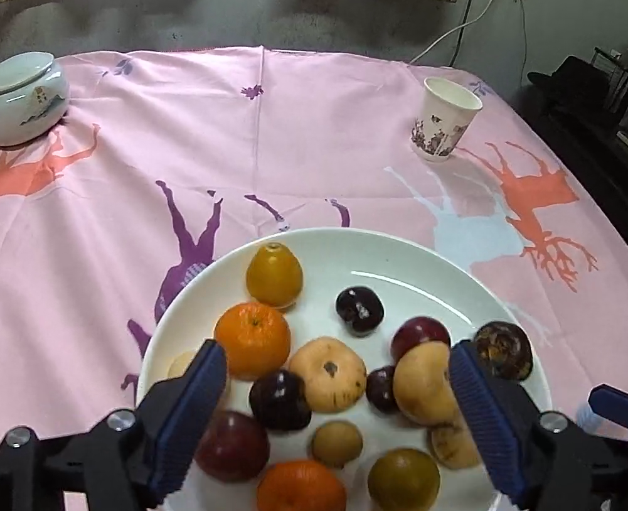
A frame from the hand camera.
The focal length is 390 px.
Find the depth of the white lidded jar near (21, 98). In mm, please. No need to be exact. Approximately 321 mm.
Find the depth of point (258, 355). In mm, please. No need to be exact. Approximately 209 mm.
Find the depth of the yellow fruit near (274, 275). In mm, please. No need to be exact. Approximately 242 mm.
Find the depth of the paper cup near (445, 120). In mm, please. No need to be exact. Approximately 385 mm.
